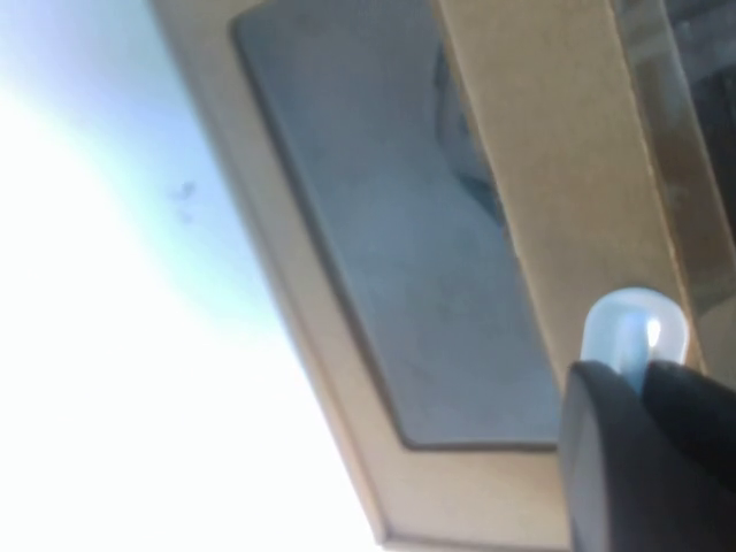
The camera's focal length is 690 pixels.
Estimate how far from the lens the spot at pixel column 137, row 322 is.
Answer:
245 millimeters
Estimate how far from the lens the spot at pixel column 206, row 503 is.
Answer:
255 millimeters
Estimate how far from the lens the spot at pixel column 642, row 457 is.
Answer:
84 millimeters
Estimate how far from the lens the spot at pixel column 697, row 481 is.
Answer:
78 millimeters
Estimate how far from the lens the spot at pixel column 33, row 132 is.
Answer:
228 millimeters
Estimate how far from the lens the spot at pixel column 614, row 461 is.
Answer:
83 millimeters
